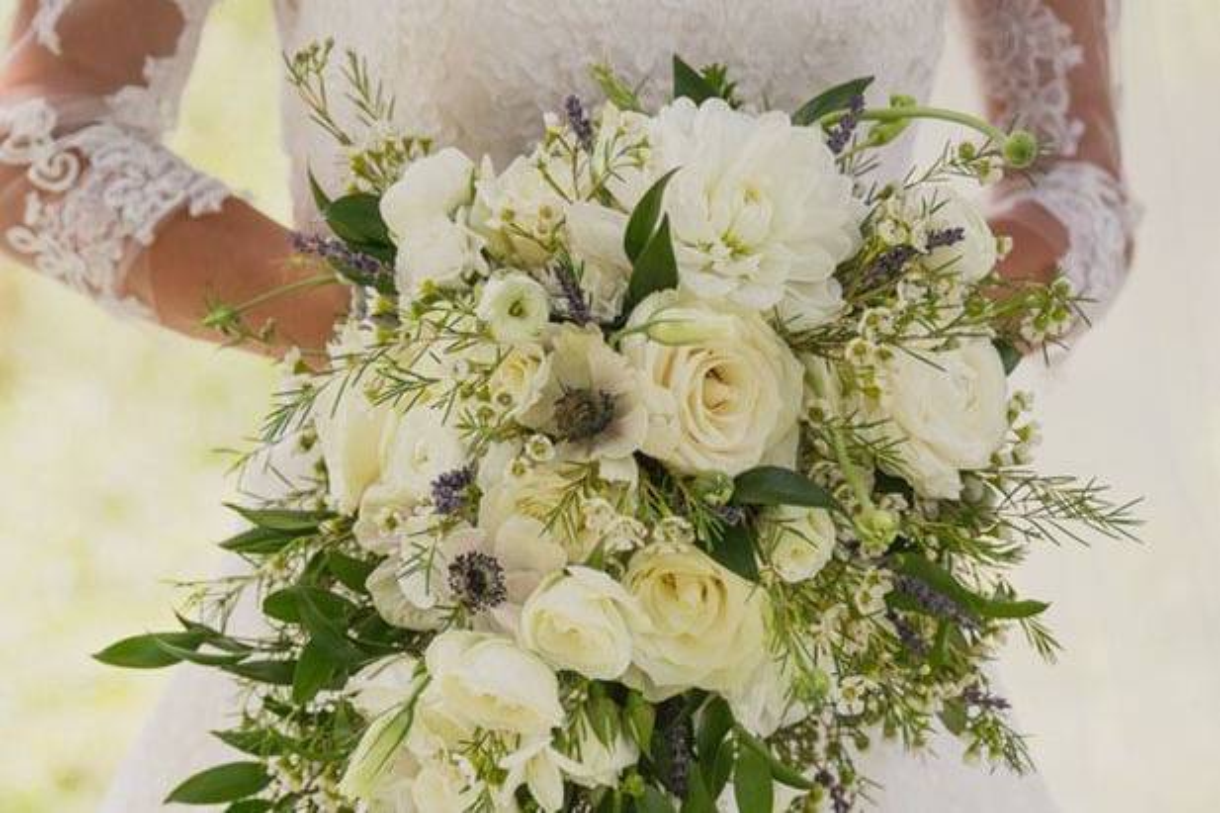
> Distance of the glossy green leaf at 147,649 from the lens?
Approximately 1.046 metres
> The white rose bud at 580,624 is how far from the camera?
Approximately 0.971 metres
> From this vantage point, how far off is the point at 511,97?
Approximately 1.240 metres
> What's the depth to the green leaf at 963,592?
Approximately 1.028 metres
